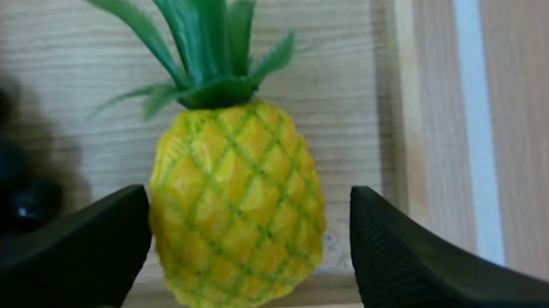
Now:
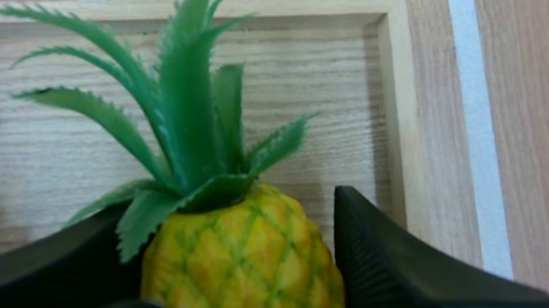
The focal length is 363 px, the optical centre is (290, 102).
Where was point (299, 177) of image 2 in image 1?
[309, 93]
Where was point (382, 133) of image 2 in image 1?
[384, 54]
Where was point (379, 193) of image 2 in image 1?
[380, 107]
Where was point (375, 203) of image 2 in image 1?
[376, 115]
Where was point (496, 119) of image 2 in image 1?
[487, 45]
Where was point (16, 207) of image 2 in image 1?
[68, 119]
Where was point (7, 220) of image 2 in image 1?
[61, 130]
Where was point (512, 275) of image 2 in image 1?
[495, 180]
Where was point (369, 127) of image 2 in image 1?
[372, 49]
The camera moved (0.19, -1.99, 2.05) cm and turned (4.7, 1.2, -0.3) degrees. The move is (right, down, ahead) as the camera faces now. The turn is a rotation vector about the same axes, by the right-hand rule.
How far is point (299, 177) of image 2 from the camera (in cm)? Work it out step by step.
Same point in image 1: (309, 93)
Lens distortion: small
Corrected for the turn = (309, 93) rotated by (-4.7, -1.2, 0.3) degrees = (301, 123)
Shift in y = 123 - 177 = -54 px
Pixels from centre = 123 - 102 = 21 px
Depth = (focal length * move down - pixels from centre * move ahead) / shift = (363 * (-1.99) - 21 * 2.05) / (-54) = (-722.37 - 43.05) / (-54) = -765.42 / (-54) = 14.2 cm
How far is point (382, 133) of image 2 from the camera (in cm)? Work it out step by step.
Same point in image 1: (384, 54)
Lens distortion: small
Corrected for the turn = (384, 54) rotated by (-4.7, -1.2, 0.3) degrees = (375, 85)
Shift in y = 85 - 133 = -48 px
Pixels from centre = 85 - 102 = -17 px
Depth = (focal length * move down - pixels from centre * move ahead) / shift = (363 * (-1.99) - (-17) * 2.05) / (-48) = (-722.37 - (-34.85)) / (-48) = -687.52 / (-48) = 14.3 cm
